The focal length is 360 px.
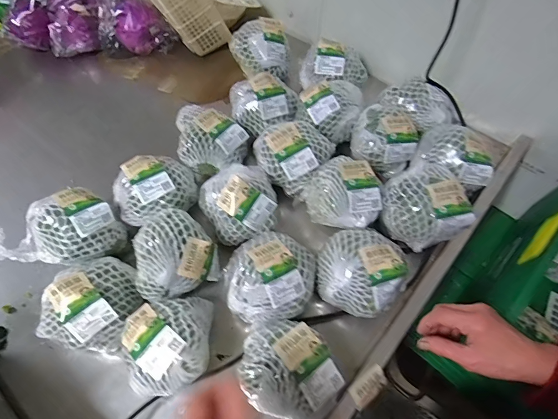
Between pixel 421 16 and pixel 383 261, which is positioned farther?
pixel 421 16

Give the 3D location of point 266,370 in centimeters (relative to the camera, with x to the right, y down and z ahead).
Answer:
(-1.5, 19.1, 42.3)

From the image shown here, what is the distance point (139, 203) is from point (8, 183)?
32.4cm

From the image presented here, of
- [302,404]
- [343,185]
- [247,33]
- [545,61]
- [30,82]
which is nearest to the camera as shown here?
[302,404]

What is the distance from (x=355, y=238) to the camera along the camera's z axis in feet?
1.694

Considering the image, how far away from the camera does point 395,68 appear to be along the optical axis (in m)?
0.774

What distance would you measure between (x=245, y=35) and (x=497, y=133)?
21.42 inches

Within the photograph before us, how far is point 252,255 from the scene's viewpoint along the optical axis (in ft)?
1.562

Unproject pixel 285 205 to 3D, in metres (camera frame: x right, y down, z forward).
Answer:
(0.010, -0.006, 0.659)

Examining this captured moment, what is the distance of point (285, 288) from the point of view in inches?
18.89

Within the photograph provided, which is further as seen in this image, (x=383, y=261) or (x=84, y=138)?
(x=84, y=138)

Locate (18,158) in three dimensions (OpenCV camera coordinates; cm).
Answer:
(-51.7, -10.2, 69.1)

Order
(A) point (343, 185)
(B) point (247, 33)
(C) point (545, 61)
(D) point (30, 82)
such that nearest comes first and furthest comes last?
(A) point (343, 185), (C) point (545, 61), (B) point (247, 33), (D) point (30, 82)

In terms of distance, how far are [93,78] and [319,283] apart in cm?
71.7

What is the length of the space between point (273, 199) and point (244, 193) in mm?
58

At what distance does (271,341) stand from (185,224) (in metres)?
0.196

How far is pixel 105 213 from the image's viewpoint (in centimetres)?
52.5

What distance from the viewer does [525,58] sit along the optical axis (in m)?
0.622

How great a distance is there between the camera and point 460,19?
2.030 ft

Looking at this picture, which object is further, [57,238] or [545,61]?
[545,61]

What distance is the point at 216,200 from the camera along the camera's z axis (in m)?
0.551

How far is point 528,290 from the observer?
2.285 ft

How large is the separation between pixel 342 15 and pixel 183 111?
0.406 metres
